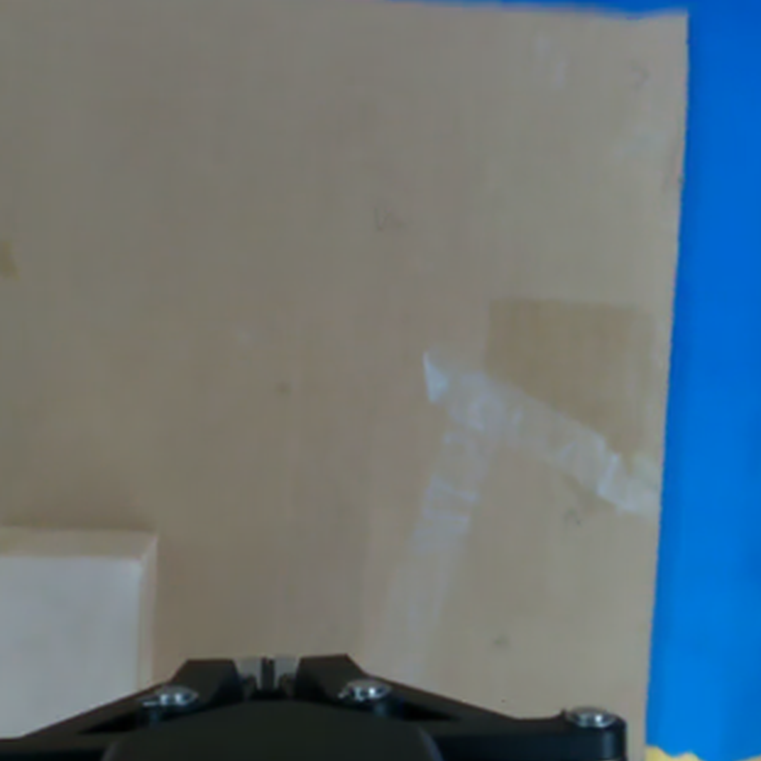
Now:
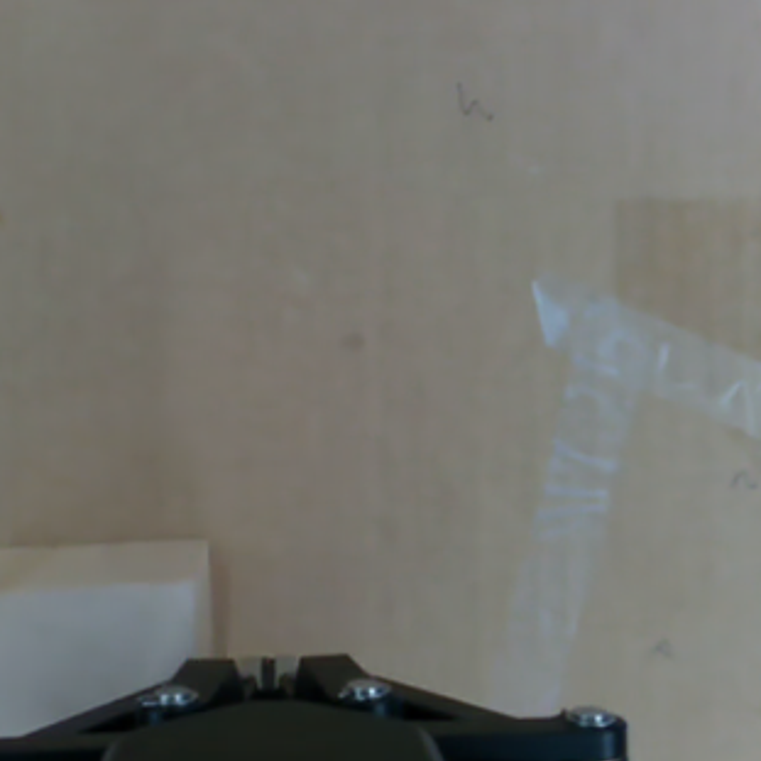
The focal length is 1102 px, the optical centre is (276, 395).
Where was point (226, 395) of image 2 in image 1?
[181, 422]
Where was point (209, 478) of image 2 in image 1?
[162, 485]
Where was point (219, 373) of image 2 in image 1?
[176, 404]
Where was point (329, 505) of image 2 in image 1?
[253, 513]
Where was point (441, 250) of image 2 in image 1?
[355, 324]
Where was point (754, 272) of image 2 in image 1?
[592, 360]
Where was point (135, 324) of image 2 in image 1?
[115, 362]
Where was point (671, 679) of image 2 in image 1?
[508, 668]
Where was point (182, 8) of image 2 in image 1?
[171, 124]
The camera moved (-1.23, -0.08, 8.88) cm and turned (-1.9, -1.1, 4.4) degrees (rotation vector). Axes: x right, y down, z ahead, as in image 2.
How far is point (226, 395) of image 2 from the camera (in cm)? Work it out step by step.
In image 1: (181, 422)
Lens distortion: small
Without the rotation = (181, 422) rotated by (1.9, 1.1, -4.4) degrees = (203, 392)
Disparity in x = 203 - 226 = -23 px
Pixels from centre = 203 - 276 = -73 px
Depth = (focal length * move right - pixels from centre * move ahead) / disparity = (1102 * (-1.23) - (-73) * 8.88) / (-23) = (-1355.46 - (-648.24)) / (-23) = -707.22 / (-23) = 30.7 cm
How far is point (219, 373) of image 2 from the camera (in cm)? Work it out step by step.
In image 1: (176, 404)
Lens distortion: small
Without the rotation = (176, 404) rotated by (1.9, 1.1, -4.4) degrees = (197, 374)
Disparity in x = 197 - 219 = -22 px
Pixels from centre = 197 - 276 = -79 px
Depth = (focal length * move right - pixels from centre * move ahead) / disparity = (1102 * (-1.23) - (-79) * 8.88) / (-22) = (-1355.46 - (-701.52)) / (-22) = -653.94 / (-22) = 29.7 cm
